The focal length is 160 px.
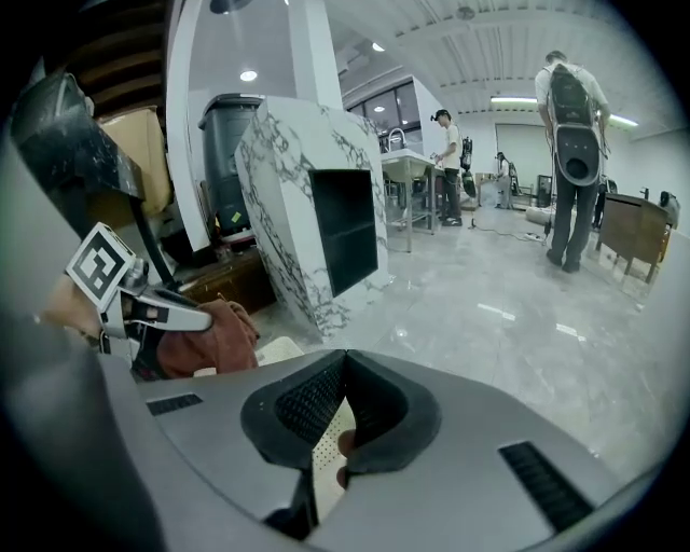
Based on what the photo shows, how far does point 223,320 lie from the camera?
0.650ft

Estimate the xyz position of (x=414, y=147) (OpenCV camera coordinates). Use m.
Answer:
(2.354, -4.210, 4.555)

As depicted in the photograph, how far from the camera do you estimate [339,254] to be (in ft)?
1.797

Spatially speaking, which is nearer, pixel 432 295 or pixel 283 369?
pixel 283 369

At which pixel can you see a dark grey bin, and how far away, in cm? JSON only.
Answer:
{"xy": [221, 150], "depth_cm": 70.6}

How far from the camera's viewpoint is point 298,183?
388 mm

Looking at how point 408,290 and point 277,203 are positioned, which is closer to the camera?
point 277,203

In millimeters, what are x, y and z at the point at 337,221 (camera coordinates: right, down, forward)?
(-25, -156, 511)

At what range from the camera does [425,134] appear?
3.370m

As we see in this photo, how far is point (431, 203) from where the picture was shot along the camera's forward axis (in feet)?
5.207

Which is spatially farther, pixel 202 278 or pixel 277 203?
pixel 202 278

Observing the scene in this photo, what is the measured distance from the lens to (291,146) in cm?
34.4

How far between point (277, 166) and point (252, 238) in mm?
733

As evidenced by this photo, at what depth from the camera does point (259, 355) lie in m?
0.412

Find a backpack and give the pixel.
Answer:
(568, 141)

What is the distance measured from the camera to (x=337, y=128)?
1.365ft

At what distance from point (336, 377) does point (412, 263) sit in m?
1.134

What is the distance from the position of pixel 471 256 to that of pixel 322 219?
122.4 centimetres

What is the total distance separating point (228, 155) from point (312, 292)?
3.303 ft
